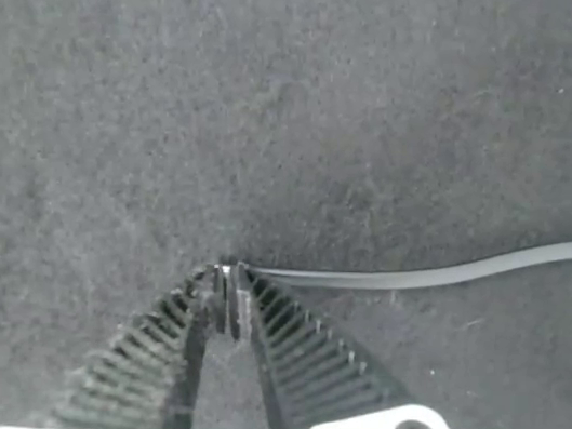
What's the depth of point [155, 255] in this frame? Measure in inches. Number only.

5.1

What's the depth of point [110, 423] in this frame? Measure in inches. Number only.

3.1

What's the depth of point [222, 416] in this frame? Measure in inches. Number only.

5.5

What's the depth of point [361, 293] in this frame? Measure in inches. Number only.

5.4

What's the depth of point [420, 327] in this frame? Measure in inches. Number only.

5.5

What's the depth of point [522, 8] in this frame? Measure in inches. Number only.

5.1

